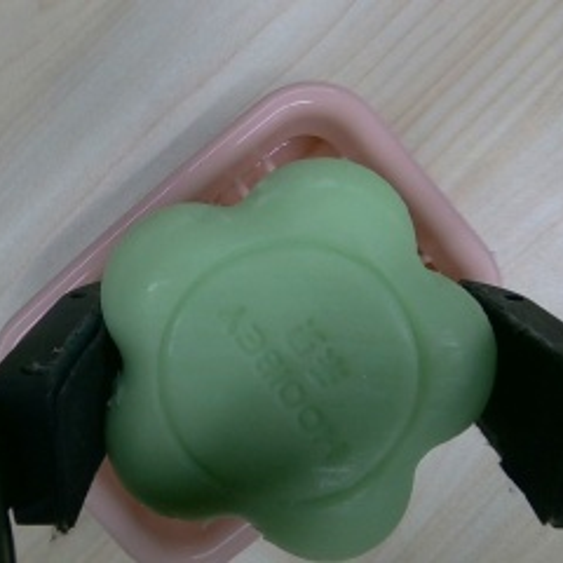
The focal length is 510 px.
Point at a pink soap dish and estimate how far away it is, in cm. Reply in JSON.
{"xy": [310, 123], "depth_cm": 13.1}
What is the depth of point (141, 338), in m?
0.075
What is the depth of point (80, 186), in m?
0.158
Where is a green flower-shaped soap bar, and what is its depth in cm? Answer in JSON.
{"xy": [308, 348], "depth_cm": 7.3}
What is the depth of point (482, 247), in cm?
12.9
